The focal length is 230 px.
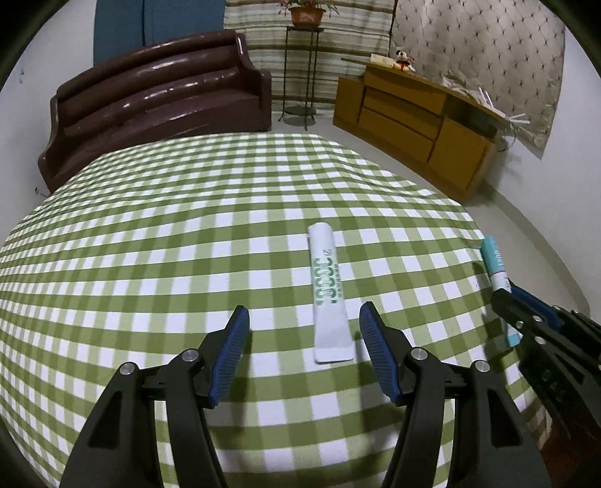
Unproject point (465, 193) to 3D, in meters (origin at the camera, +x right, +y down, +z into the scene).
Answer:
(1.005, -0.370, 1.141)

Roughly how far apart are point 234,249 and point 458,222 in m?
0.214

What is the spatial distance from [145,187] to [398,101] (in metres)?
1.593

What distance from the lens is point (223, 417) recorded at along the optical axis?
9.2 cm

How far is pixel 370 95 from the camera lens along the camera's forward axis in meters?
1.362

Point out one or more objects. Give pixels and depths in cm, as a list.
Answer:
- wooden sideboard [417, 120]: 117.7 cm
- green checked tablecloth [169, 244]: 16.1 cm
- plant stand [301, 75]: 156.4 cm
- brown sofa [158, 109]: 120.1 cm

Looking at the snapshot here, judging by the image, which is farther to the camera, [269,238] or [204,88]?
[204,88]

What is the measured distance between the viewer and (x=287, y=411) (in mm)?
98

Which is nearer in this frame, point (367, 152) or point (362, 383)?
point (362, 383)

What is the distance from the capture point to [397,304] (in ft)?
0.463

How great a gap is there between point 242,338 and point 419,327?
0.109 metres

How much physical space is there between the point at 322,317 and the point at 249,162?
22.2cm

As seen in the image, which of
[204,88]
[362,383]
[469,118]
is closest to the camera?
[362,383]

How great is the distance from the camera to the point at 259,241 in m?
0.166

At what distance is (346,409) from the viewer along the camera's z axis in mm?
100

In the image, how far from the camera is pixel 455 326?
0.130 metres

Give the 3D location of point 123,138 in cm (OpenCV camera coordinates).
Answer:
(-111.3, -70.3, 95.2)

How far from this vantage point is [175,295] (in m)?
0.134
